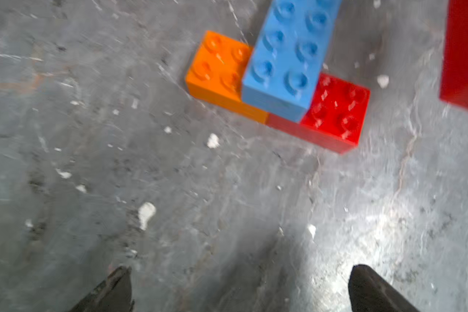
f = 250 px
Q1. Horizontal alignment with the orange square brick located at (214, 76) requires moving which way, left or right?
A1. Left

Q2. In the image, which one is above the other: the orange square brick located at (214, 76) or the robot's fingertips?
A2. The orange square brick located at (214, 76)

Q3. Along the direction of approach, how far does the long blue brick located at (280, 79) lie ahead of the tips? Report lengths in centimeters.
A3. 5.2 centimeters

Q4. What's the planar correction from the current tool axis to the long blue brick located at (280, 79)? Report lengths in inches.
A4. Right 0.7 inches, then up 2.5 inches

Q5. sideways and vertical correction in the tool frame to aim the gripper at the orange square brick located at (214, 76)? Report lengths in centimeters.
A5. Left 1.5 centimeters, then up 5.9 centimeters

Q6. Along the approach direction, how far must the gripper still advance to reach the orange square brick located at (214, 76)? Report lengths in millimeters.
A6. 72 millimeters

